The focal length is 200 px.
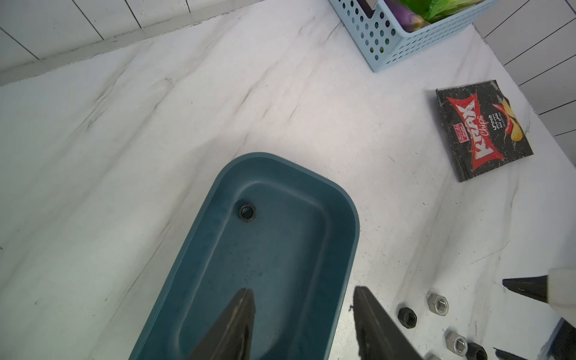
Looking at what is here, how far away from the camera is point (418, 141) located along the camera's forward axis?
1.135ft

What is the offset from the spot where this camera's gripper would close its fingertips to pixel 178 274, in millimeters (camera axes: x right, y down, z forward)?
(-112, 32, 93)

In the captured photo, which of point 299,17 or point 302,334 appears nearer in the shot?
point 302,334

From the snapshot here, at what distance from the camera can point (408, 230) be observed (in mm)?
309

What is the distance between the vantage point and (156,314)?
0.573 feet

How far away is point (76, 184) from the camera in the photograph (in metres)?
0.230

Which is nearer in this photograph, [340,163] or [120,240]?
[120,240]

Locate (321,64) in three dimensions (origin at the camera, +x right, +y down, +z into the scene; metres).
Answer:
(0.039, -0.181, 0.334)

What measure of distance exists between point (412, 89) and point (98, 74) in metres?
0.477

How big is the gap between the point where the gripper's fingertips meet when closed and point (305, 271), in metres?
0.177

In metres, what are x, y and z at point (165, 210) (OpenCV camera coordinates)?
(-0.160, 0.033, 0.244)

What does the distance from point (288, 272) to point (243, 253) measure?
0.200 feet

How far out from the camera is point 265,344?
0.237 meters

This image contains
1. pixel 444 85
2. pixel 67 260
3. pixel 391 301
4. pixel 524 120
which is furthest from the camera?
pixel 524 120

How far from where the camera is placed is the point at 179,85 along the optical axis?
0.277 m

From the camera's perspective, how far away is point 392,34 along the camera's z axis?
0.967 ft

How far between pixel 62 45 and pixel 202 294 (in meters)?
0.327

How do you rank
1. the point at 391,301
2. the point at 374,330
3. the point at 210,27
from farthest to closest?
the point at 210,27, the point at 391,301, the point at 374,330

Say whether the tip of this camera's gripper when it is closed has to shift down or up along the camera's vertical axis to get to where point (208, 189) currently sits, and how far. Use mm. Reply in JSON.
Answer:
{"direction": "up", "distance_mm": 41}

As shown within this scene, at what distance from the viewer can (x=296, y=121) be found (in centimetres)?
30.4

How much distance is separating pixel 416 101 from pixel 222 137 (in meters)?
0.336

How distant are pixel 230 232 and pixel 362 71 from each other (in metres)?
0.324

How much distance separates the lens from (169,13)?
287 mm

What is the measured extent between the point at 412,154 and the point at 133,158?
40.4 cm

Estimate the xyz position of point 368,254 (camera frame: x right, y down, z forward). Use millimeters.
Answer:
(101, 97, 288)

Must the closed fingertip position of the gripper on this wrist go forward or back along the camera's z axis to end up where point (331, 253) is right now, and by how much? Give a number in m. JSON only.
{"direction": "forward", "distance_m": 0.157}

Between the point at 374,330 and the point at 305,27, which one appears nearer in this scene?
the point at 374,330
